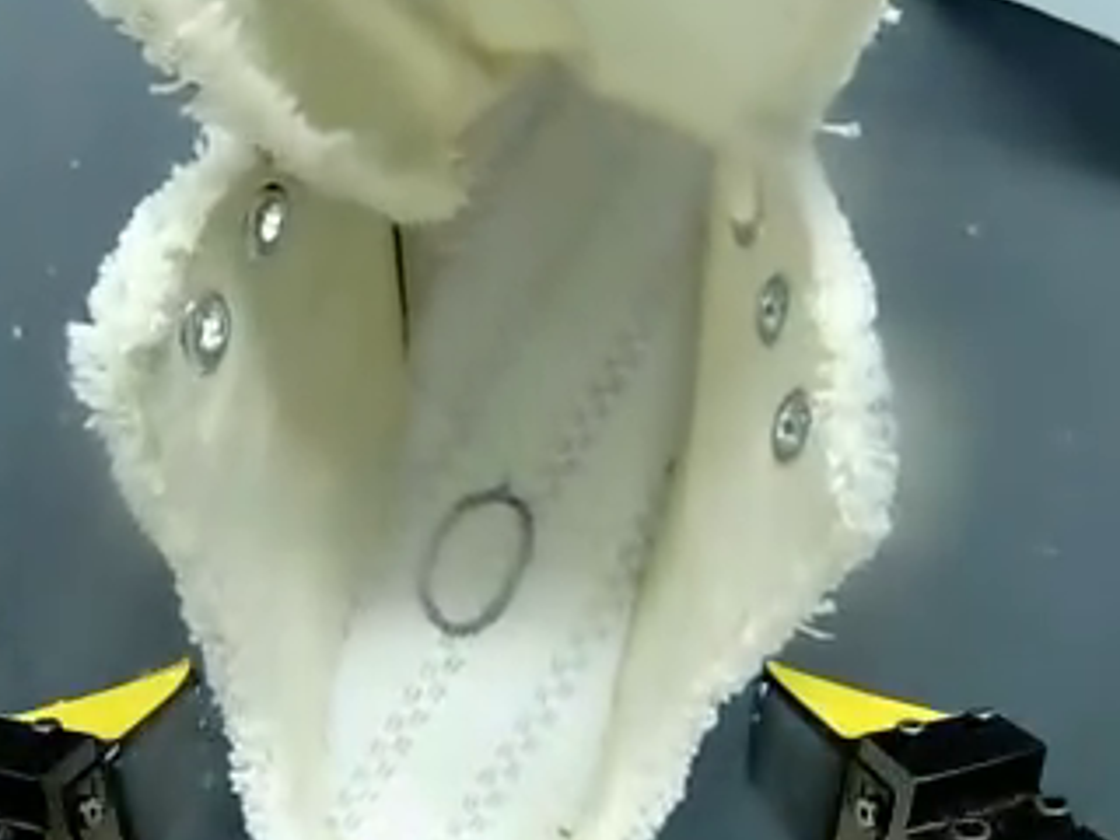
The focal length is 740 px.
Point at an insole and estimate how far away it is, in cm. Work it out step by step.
Position in the image: (547, 344)
Edge pixels: (388, 508), (646, 557)
Apparent size = √((646 - 388)² + (557 - 508)²) = 263 px
Physical size ≈ 5.8 cm
Depth = focal length × physical size / apparent size = 740 × 5.8 / 263 = 16.3 cm
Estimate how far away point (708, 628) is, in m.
0.10
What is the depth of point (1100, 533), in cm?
17.5
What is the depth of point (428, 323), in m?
0.17
